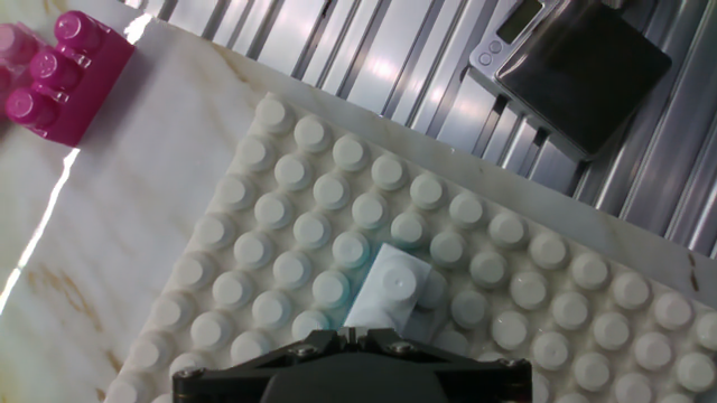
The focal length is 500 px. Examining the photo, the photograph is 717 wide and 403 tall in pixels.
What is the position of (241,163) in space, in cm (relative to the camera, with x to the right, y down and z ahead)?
(-8.8, -2.4, 36.8)

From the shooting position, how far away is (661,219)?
40.4 centimetres

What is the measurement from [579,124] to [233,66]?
0.277 metres

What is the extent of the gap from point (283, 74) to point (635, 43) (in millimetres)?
277

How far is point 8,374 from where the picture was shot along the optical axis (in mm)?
393

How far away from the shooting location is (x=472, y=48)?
0.413m

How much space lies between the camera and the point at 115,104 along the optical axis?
408mm

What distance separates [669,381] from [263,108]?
34.9cm

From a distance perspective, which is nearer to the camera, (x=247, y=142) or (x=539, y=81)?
(x=247, y=142)

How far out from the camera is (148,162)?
404mm

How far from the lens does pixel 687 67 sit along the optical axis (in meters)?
0.412

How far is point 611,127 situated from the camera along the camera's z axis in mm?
392

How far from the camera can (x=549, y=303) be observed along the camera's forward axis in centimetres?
36.5

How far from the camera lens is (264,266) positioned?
0.367 metres

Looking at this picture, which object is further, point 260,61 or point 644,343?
point 260,61

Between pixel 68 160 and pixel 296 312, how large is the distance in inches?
8.71

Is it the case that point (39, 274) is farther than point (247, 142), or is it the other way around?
point (39, 274)

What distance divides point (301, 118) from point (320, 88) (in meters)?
0.046

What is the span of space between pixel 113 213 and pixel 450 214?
263 millimetres

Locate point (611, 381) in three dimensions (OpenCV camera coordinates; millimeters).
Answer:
(178, 132, 364)

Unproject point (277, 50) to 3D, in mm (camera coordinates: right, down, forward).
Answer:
(-69, -119, 414)
